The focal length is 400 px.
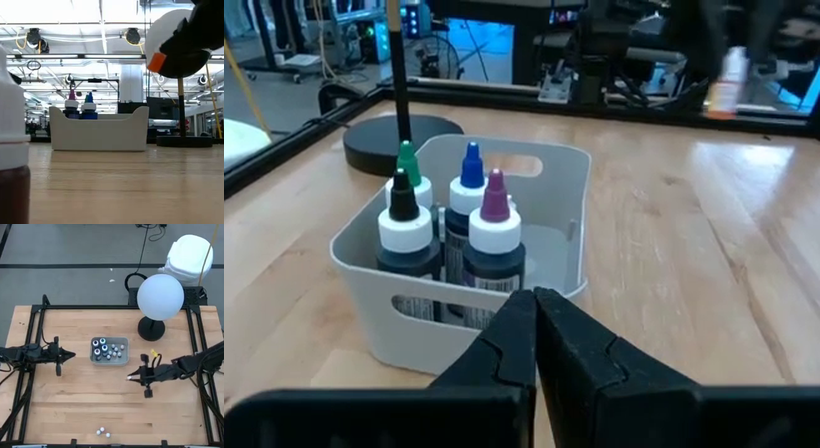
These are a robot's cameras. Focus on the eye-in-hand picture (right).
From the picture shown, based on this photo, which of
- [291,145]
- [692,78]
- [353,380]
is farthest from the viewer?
[692,78]

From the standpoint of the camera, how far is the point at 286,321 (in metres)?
0.266

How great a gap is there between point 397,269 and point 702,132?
59.5 centimetres

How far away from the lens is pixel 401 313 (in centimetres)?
21.2

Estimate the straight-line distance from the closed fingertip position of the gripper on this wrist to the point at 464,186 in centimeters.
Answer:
13.6

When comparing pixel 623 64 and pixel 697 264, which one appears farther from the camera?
pixel 623 64

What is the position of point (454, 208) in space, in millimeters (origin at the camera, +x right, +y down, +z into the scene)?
(-41, -9, 238)

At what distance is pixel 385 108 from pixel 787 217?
1.921 feet

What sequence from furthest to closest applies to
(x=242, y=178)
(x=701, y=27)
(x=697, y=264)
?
1. (x=242, y=178)
2. (x=697, y=264)
3. (x=701, y=27)

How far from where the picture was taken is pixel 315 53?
4.101 metres

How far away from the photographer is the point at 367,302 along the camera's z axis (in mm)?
205

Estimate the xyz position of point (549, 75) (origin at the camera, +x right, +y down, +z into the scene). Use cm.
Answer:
(5.0, -28.9, 79.0)

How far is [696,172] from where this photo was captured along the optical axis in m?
0.521

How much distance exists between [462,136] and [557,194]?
98mm

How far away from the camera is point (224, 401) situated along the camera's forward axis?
21.4 cm

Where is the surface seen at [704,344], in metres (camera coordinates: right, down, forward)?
(0.123, 0.082, 0.281)

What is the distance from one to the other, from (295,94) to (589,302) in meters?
3.934

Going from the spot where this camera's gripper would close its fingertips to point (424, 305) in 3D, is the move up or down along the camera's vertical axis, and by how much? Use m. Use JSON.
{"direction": "down", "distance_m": 0.022}

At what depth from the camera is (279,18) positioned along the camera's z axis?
3885 mm

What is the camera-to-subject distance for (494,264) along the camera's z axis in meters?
0.203

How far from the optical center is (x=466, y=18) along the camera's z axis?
3.688ft

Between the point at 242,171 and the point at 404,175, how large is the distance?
1.102ft

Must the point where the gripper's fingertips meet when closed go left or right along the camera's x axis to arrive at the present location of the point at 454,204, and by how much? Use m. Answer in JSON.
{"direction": "left", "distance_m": 0.042}

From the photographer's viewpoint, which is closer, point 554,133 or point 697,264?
point 697,264

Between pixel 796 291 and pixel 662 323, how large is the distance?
126 mm

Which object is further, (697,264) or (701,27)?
(697,264)

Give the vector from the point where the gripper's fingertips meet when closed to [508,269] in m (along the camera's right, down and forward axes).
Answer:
(-0.009, 0.003, 0.096)
